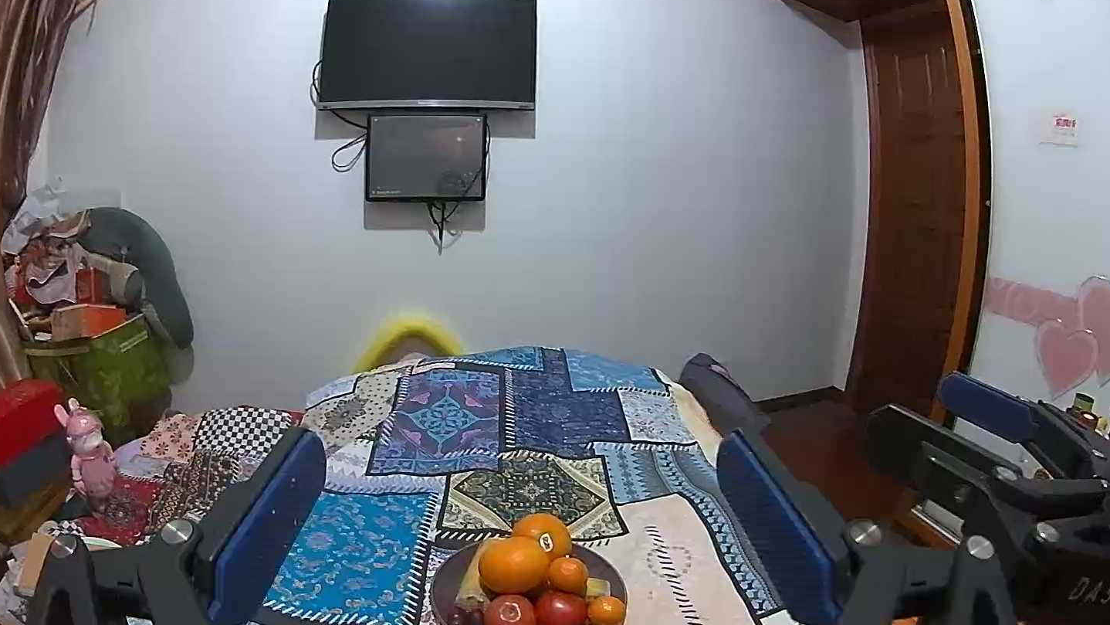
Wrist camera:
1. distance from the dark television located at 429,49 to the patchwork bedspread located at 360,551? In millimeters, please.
Roughly 1457 millimeters.
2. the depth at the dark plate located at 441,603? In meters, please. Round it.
It's roughly 0.38 meters from the lens.
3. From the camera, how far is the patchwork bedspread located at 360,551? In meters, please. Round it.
About 0.47 meters.
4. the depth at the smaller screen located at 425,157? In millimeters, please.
Roughly 1469 millimeters from the viewpoint.
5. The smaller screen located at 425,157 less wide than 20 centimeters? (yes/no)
no
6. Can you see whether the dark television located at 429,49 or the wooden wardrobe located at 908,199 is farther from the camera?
The wooden wardrobe, by depth.
